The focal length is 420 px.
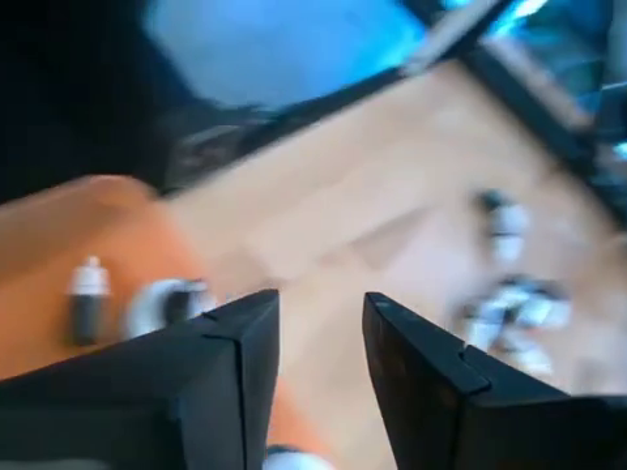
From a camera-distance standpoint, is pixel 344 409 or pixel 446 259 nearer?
pixel 344 409

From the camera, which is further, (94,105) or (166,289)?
(94,105)

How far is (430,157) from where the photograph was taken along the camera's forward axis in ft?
1.417

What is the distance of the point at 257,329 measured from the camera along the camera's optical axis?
0.263 feet

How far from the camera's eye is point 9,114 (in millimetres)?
256

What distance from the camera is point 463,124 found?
0.490m

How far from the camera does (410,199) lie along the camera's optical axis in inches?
15.23

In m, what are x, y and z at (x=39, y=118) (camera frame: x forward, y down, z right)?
(0.262, -0.076, -0.177)

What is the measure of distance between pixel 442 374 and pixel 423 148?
1.293 ft

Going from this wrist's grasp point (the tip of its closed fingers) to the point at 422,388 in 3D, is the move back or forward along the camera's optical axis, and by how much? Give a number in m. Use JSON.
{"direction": "back", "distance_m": 0.038}

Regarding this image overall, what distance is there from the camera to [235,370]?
0.063 meters

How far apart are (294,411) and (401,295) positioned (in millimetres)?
125

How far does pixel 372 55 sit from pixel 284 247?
0.941 feet

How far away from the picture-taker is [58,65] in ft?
0.932

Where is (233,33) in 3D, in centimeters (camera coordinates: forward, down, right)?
(38.8, -18.7, -7.5)

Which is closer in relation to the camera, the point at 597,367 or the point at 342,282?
the point at 342,282

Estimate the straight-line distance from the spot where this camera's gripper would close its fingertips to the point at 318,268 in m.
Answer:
0.194

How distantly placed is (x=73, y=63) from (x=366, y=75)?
0.282m

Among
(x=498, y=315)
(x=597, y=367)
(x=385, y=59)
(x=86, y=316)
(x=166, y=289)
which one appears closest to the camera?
(x=166, y=289)

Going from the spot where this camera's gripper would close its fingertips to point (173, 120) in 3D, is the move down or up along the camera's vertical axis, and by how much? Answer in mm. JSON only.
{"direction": "up", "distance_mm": 86}

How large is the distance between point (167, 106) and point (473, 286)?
11.00 inches

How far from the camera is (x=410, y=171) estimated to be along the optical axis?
15.99 inches

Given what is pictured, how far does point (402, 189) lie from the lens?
1.271 feet

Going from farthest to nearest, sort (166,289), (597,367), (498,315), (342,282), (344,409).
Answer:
1. (597,367)
2. (498,315)
3. (342,282)
4. (344,409)
5. (166,289)

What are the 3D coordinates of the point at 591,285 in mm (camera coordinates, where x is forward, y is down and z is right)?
(447, 51, 281)

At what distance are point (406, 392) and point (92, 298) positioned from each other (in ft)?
0.630

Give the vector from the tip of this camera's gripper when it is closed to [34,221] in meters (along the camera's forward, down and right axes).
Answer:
(0.077, -0.025, -0.132)
